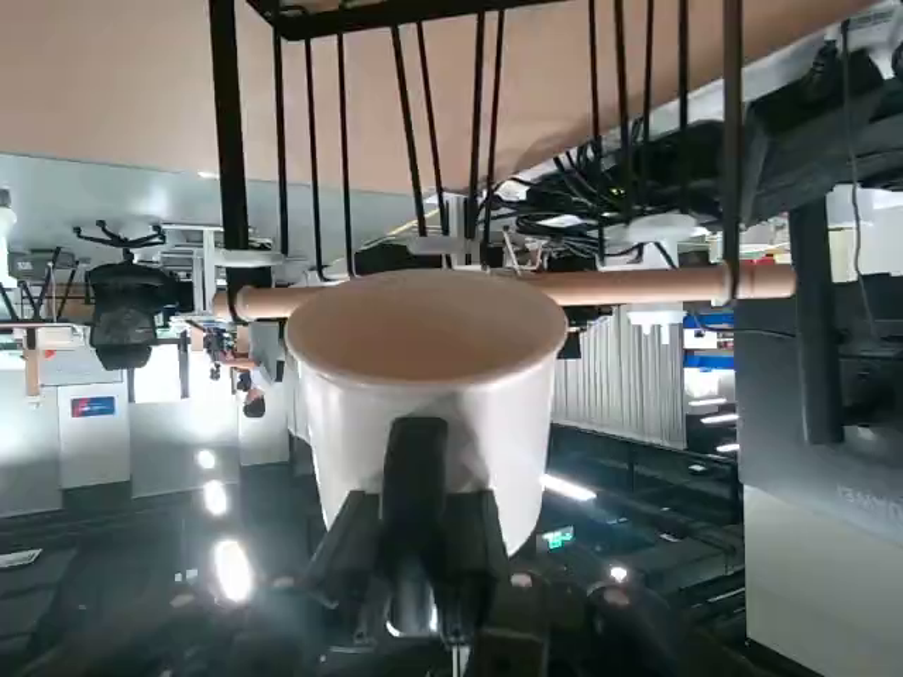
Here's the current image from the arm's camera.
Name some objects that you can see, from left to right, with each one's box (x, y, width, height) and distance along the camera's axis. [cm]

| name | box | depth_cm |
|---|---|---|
| black office chair | [73, 221, 108, 150] | 467.0 |
| green exit sign | [540, 526, 34, 24] | 430.8 |

